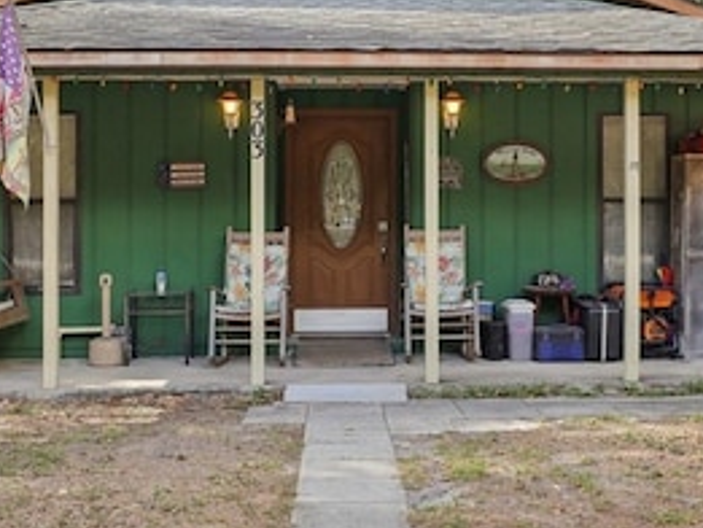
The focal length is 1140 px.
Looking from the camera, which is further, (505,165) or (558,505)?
(505,165)

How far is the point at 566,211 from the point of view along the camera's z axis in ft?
32.1

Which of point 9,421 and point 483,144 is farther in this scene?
point 483,144

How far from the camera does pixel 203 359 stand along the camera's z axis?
9.52 metres

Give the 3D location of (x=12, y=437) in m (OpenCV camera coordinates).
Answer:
(-1.98, 1.02, 6.79)

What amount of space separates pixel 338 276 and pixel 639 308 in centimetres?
270

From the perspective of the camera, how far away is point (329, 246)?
10101 millimetres

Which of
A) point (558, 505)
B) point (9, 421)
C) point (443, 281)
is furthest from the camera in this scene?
point (443, 281)

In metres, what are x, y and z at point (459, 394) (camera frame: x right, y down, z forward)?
(0.76, 0.92, 7.97)

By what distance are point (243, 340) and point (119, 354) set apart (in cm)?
100

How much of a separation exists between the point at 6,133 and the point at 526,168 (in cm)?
445

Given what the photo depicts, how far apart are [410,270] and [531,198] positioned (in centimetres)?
138

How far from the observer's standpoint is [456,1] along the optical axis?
33.6ft

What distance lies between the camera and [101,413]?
7585mm

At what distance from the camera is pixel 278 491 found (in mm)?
5410

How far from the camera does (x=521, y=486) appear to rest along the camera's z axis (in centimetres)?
543

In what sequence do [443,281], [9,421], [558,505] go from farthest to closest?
[443,281]
[9,421]
[558,505]

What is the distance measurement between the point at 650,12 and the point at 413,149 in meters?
2.52

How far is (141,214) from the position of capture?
9.69 meters

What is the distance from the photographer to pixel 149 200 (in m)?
9.69

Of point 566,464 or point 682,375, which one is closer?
point 566,464

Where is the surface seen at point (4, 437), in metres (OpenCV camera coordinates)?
(-2.03, 1.02, 6.79)

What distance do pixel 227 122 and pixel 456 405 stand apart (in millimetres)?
3057
